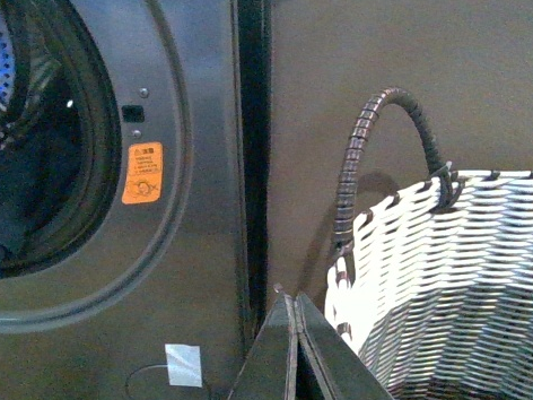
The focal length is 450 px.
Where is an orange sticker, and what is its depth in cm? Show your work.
Position in the image: (143, 183)
Edge pixels: (127, 173), (162, 173)
Apparent span = 162 − 127 = 35 px
Real span ≈ 3.4 cm
Depth = focal length × real span ÷ apparent span = 450 × 3.4 ÷ 35 = 43.7 cm
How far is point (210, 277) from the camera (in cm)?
47.0
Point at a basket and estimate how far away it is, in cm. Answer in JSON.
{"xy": [464, 296], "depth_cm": 44.6}
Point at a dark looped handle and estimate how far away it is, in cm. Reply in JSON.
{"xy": [399, 96], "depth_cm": 29.8}
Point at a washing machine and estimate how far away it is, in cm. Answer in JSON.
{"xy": [121, 315], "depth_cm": 51.2}
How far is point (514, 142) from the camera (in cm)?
39.0
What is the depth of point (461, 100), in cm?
37.5
